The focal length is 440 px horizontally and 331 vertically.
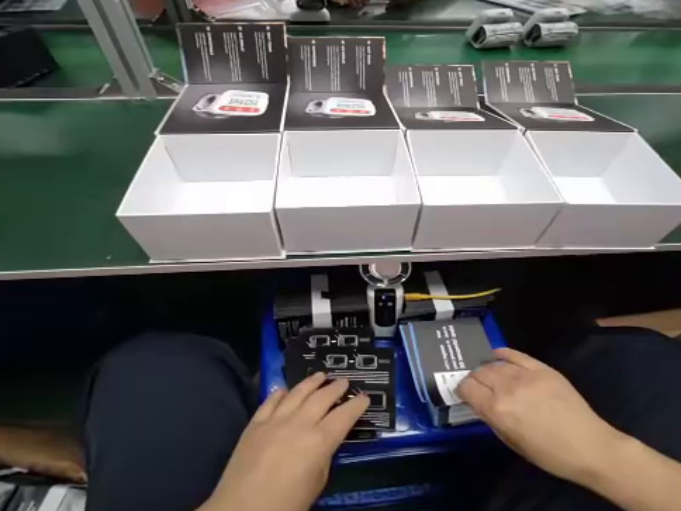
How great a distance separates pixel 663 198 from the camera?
0.346 metres

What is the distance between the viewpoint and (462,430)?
1.666 ft

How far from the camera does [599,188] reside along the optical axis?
35.3cm

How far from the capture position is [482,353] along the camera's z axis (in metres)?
0.480

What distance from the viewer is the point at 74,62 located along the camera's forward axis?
92.1 cm

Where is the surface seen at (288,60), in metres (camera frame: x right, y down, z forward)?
(-0.062, -0.304, 0.472)

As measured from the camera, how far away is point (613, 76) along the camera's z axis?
1354 millimetres

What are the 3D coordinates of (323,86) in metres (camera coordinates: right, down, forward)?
(-0.020, -0.268, 0.485)

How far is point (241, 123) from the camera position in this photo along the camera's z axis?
41.4cm

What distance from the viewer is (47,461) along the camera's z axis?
688mm

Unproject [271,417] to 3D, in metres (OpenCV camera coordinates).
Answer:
(-0.053, 0.162, 0.385)

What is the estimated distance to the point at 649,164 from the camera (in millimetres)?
373
